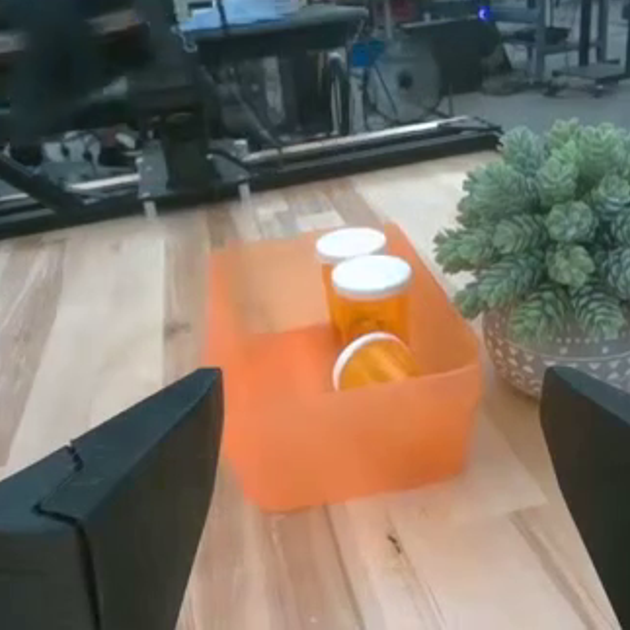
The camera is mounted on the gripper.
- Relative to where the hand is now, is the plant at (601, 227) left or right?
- Right
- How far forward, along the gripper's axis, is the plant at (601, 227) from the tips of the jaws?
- Around 18.6 cm
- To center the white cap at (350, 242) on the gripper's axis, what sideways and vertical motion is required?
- Right 0.6 cm, down 6.0 cm
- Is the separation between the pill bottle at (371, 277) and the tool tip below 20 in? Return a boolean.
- True
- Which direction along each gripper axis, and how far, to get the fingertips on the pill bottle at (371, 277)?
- Right 1.6 cm, down 6.5 cm, forward 23.4 cm
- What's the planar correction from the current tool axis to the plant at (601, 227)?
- Right 11.8 cm, down 2.3 cm
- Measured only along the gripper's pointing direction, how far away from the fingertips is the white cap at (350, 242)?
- Around 28.4 cm
